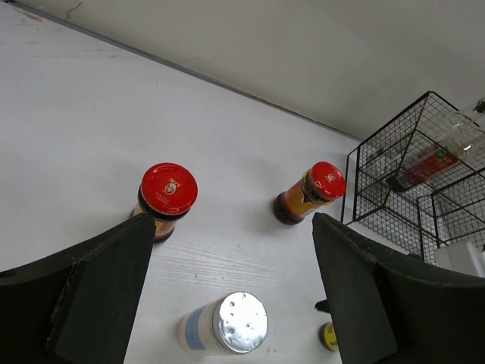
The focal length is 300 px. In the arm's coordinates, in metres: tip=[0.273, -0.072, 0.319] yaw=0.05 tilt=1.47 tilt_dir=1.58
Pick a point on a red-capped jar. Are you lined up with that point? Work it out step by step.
Red-capped jar: pixel (167, 191)
Going straight down, the gripper lands at: (138, 315)
Error right in the image ~ -0.008 m (measured parallel to the ground, though from here the point appears right of the landing spot)
Error up in the image ~ 0.111 m
Image right, in the arm's axes = (cos(yaw), sin(yaw)) = (cos(0.05), sin(0.05)) = (0.999, 0.050)
Image up, in the arm's axes = (-sin(yaw), cos(yaw)) = (-0.050, 0.999)
Move = error right * image right + error up * image up = -0.008 * (0.999, 0.050) + 0.111 * (-0.050, 0.999) = (-0.014, 0.110) m
New position = tip + move = (0.273, -0.072) + (-0.014, 0.110) = (0.259, 0.038) m
Length of the move = sqrt((-0.014)**2 + 0.110**2) = 0.111 m
Lined up (within 0.02 m)? 0.111 >= 0.02, so no
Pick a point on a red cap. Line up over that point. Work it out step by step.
Red cap: pixel (329, 181)
Going straight down, the gripper lands at: (138, 315)
Error right in the image ~ 0.235 m
Error up in the image ~ 0.192 m
Image right, in the arm's axes = (cos(yaw), sin(yaw)) = (cos(0.05), sin(0.05)) = (0.999, 0.050)
Image up, in the arm's axes = (-sin(yaw), cos(yaw)) = (-0.050, 0.999)
Move = error right * image right + error up * image up = 0.235 * (0.999, 0.050) + 0.192 * (-0.050, 0.999) = (0.225, 0.204) m
New position = tip + move = (0.273, -0.072) + (0.225, 0.204) = (0.498, 0.132) m
Length of the move = sqrt(0.225**2 + 0.204**2) = 0.304 m
Lined up already (within 0.02 m)? 0.304 >= 0.02, so no
